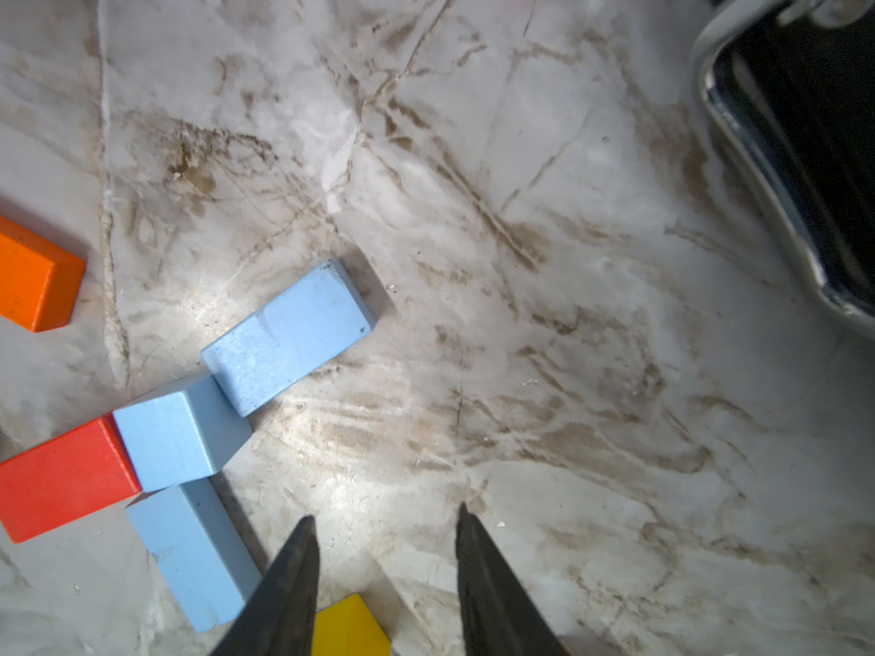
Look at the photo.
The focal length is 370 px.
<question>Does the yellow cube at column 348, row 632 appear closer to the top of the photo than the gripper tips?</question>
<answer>No.</answer>
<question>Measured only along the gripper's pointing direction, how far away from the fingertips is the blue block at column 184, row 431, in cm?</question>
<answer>3 cm ahead.</answer>
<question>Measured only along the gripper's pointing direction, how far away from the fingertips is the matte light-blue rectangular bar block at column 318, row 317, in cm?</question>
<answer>6 cm ahead.</answer>
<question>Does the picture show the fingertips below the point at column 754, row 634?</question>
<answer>No.</answer>
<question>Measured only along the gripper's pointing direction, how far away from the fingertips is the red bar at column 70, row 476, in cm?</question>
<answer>3 cm ahead.</answer>
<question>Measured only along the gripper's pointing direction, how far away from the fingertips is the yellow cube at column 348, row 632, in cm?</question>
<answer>2 cm ahead.</answer>
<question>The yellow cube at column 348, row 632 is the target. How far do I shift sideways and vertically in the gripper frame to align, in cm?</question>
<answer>It's 2 cm left and 8 cm down.</answer>
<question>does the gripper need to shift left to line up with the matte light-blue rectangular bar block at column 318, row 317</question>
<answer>Yes.</answer>
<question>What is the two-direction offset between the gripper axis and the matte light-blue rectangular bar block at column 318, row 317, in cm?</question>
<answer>Shift 3 cm left and 3 cm up.</answer>
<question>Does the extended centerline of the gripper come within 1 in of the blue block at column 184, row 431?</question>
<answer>No.</answer>
